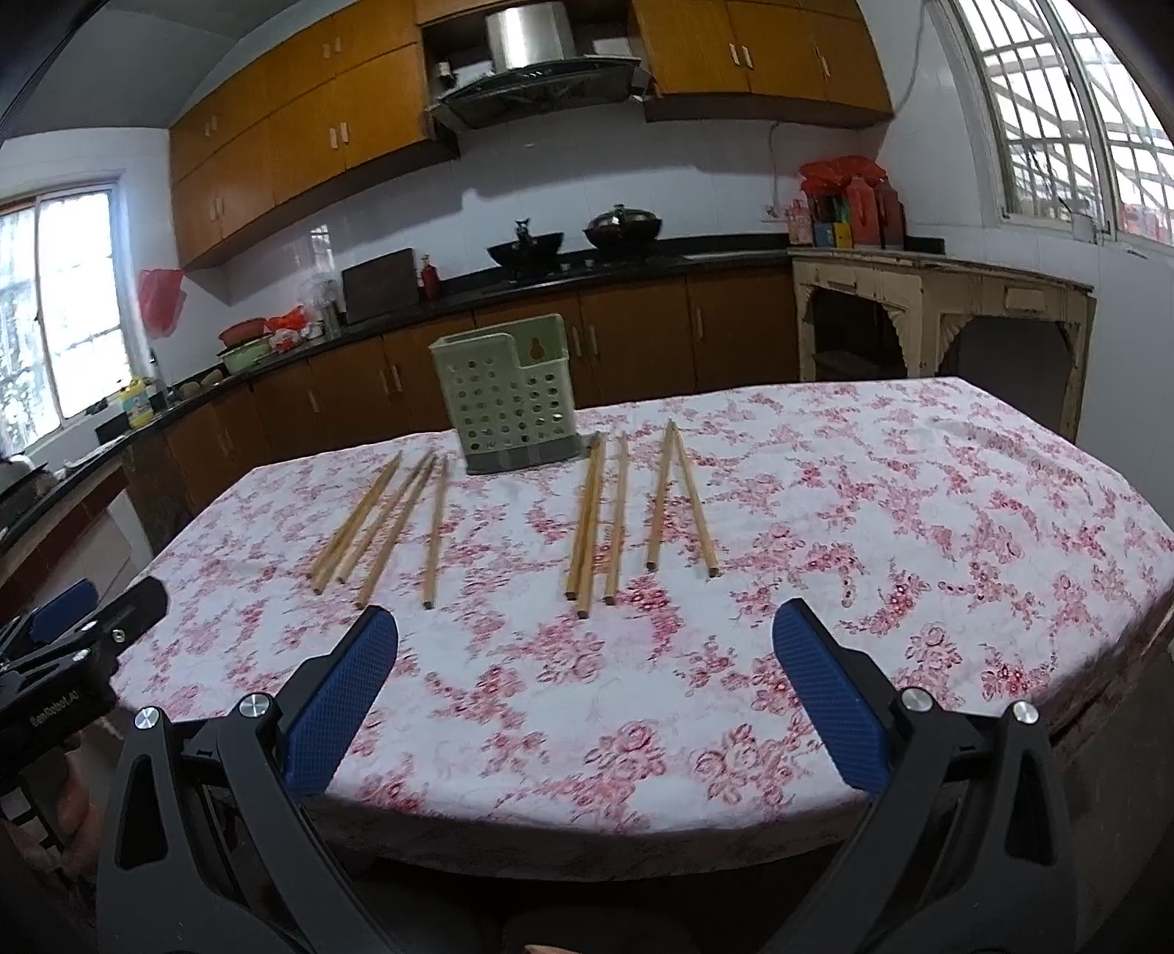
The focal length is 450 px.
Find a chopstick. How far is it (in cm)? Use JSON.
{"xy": [438, 511], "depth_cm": 41.5}
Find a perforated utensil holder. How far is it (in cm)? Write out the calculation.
Pixel: (503, 376)
Edge pixels: (447, 409), (571, 384)
Size in pixels = √((571 − 447)² + (409 − 384)²) = 126 px
Actual size ≈ 12.9 cm
Depth = focal length × actual size ÷ size in pixels = 450 × 12.9 ÷ 126 = 46.1 cm
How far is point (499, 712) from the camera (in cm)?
21.2
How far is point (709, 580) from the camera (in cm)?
27.9
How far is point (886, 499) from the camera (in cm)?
31.5
